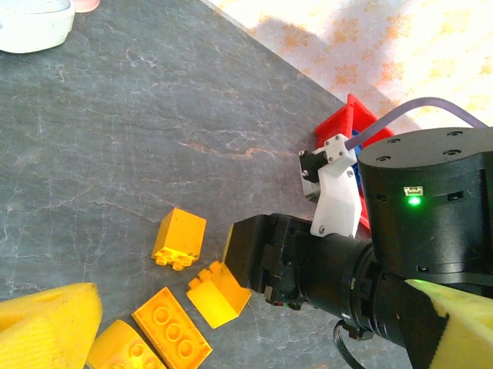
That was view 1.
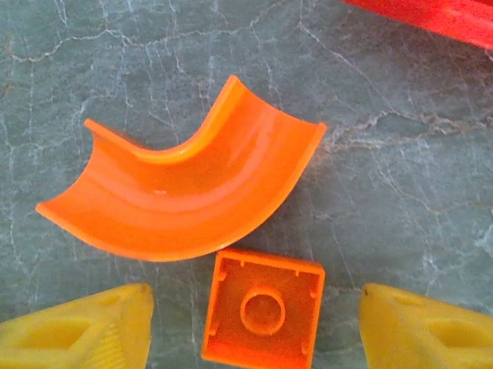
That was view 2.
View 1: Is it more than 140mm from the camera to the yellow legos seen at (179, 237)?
yes
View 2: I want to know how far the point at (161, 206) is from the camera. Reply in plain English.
Somewhere near 103mm.
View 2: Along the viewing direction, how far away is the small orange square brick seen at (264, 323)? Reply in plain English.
It's roughly 100mm from the lens.
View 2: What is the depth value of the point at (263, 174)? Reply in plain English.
Around 98mm.
